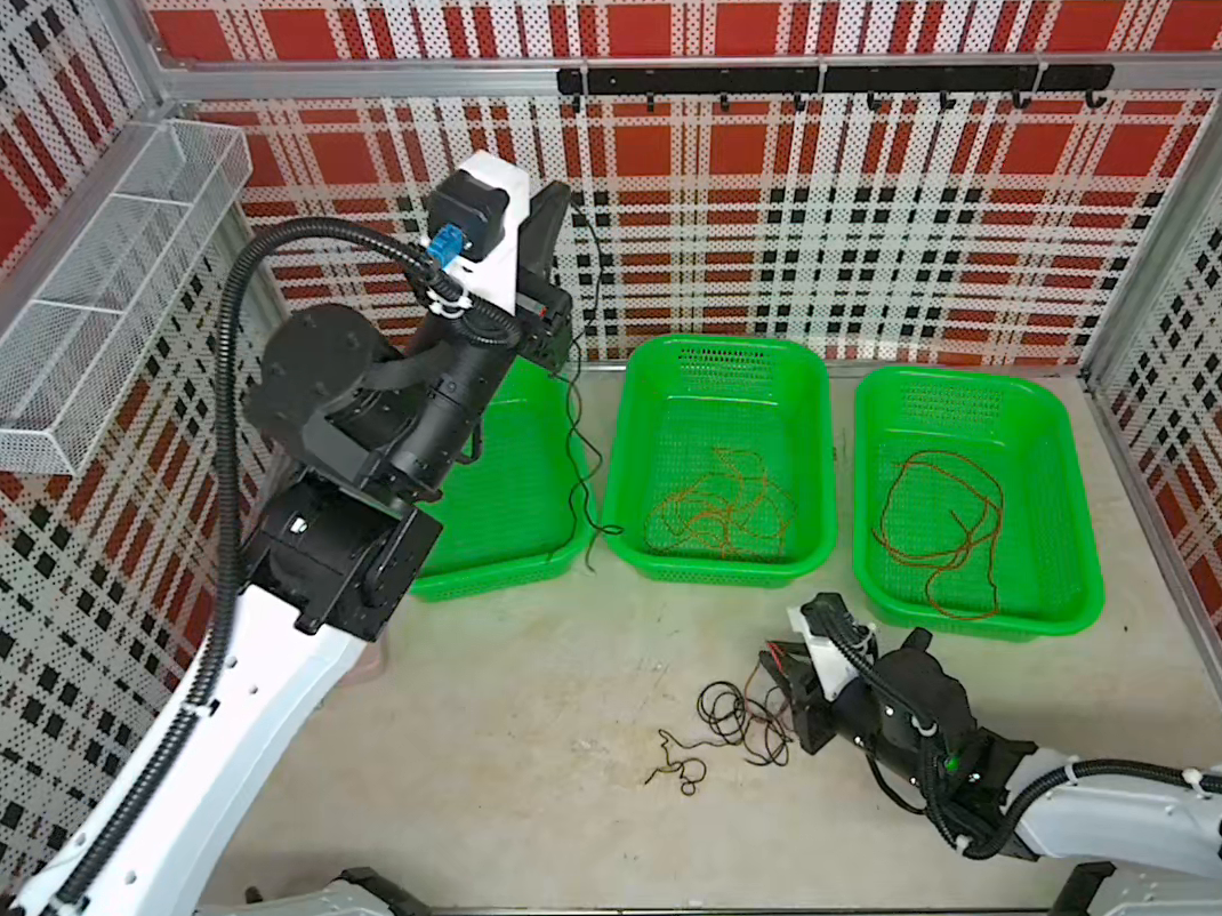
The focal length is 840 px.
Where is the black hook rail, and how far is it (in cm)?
(652, 85), 89.7 cm
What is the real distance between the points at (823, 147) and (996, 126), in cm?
20.0
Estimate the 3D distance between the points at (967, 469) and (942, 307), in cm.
25.5
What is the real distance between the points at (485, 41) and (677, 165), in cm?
26.1
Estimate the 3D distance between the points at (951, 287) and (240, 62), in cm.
93.2
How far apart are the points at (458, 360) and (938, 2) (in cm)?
70.9
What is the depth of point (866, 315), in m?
1.231
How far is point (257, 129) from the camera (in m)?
0.973
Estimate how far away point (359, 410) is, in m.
0.389
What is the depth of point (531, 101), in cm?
95.8
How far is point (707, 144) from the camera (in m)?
1.004
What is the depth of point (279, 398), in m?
0.387
